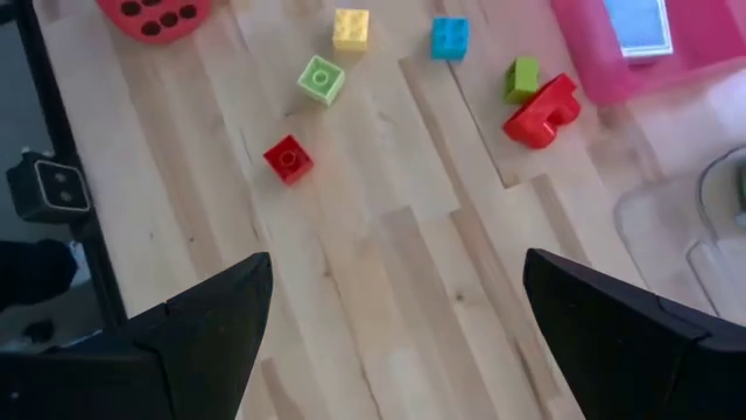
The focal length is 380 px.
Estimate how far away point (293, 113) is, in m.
0.363
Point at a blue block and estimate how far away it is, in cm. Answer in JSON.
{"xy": [451, 33], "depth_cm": 35.0}
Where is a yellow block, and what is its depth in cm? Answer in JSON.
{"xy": [351, 18], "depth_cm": 35.4}
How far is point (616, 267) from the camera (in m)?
0.341
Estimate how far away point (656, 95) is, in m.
0.362
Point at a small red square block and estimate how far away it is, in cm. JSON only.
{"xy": [288, 159], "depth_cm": 33.8}
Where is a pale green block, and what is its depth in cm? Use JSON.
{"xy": [322, 77], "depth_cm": 34.9}
